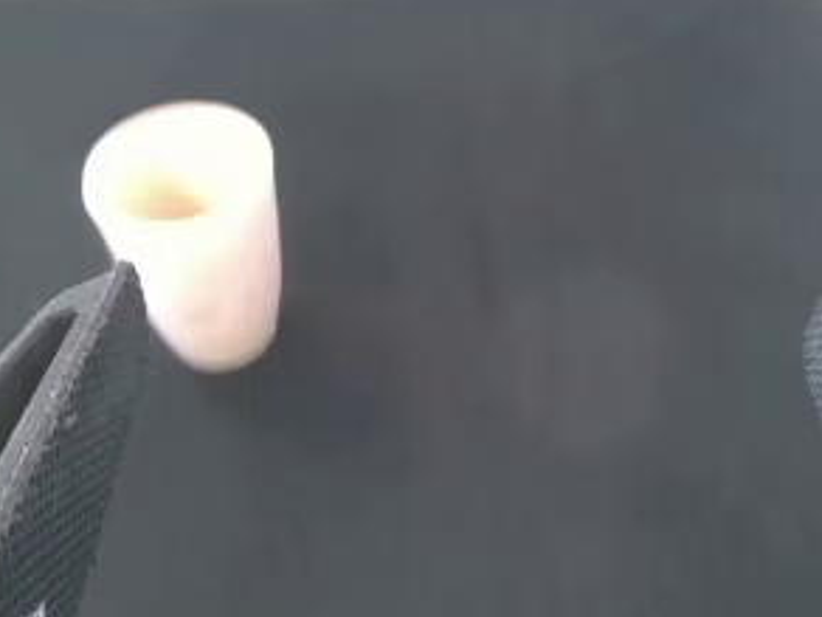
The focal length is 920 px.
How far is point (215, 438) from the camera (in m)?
0.41
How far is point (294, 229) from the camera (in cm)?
50.4
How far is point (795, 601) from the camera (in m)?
0.36
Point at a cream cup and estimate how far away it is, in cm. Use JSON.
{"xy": [190, 229], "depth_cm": 36.5}
